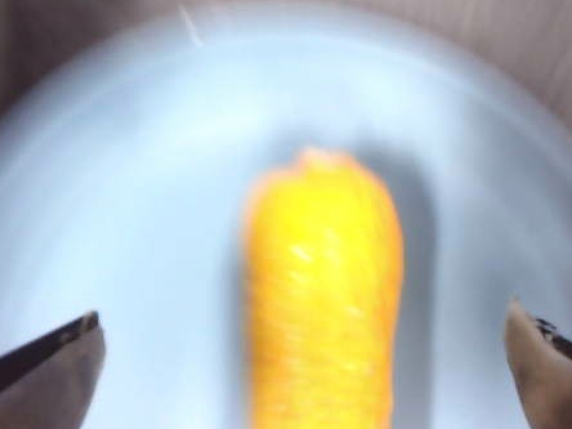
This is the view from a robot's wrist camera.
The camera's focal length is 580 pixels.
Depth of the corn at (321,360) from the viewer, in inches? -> about 5.0 inches
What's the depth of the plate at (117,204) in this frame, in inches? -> about 7.1 inches
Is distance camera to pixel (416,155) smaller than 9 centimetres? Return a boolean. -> false
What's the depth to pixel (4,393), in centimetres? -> about 9.2 centimetres
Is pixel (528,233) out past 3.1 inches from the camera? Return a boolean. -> true
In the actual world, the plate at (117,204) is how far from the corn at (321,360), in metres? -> about 0.087 metres
